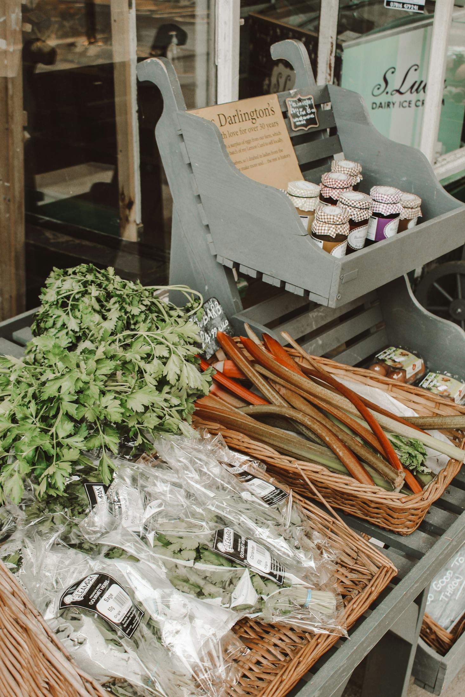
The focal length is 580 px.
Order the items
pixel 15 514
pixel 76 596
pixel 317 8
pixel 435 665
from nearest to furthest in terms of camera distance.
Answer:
pixel 76 596 → pixel 15 514 → pixel 435 665 → pixel 317 8

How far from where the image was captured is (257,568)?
1.11 m

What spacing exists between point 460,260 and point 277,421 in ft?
8.77

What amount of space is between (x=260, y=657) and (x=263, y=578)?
147 mm

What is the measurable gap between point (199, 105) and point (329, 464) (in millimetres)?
2034

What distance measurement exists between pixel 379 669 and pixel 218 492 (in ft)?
2.93

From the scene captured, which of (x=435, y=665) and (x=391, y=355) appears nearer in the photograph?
(x=435, y=665)

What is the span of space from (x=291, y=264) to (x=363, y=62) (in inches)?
99.2

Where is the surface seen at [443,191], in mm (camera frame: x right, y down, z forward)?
(758, -564, 2090)

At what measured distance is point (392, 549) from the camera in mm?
1456

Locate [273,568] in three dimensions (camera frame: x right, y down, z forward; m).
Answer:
(0.08, 0.43, 1.14)

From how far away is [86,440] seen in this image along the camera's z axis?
1.23 metres

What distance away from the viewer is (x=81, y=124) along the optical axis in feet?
8.32

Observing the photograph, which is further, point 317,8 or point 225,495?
point 317,8

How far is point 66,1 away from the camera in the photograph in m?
2.20

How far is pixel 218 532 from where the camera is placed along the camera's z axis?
45.0 inches

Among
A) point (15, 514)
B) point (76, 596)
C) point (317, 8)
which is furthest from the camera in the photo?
point (317, 8)

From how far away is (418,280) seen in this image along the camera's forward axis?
4.19m

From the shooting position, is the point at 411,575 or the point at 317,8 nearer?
the point at 411,575

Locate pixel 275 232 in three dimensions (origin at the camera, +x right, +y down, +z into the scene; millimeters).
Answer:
(125, -337, 1688)

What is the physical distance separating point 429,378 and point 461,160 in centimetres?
273

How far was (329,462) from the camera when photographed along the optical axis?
4.94 ft

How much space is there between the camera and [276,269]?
174cm
